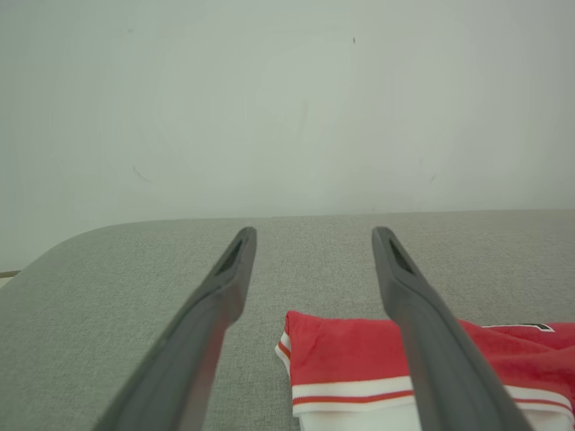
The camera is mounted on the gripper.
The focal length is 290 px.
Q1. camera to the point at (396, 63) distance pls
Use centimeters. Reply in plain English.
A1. The distance from the camera to the point at (396, 63) is 47.1 cm.

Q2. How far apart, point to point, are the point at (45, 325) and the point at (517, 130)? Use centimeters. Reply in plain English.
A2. From the point at (45, 325) to the point at (517, 130) it is 74.3 cm.

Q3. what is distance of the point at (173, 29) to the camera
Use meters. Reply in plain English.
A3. From the lens, the point at (173, 29) is about 0.457 m away.

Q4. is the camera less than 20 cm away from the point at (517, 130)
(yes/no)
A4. No

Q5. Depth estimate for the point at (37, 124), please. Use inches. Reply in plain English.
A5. The point at (37, 124) has a depth from the camera of 20.5 in.

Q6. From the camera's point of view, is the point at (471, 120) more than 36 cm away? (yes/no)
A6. Yes

